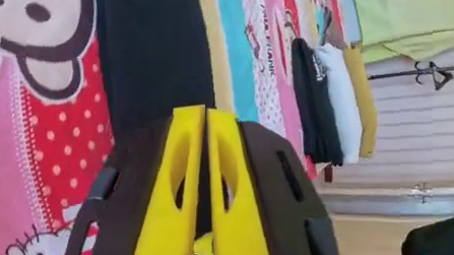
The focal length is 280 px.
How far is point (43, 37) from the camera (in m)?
0.20
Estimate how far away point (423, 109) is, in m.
1.84
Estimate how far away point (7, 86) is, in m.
0.17
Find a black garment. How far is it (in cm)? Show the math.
Position in the image: (318, 122)
Edges: (300, 39), (325, 162)
Span in pixels = √((325 - 300)² + (162 - 39)²) = 126 px
Real span ≈ 28.9 cm
Distance = focal length × real span / span in pixels = 280 × 28.9 / 126 = 64.2 cm
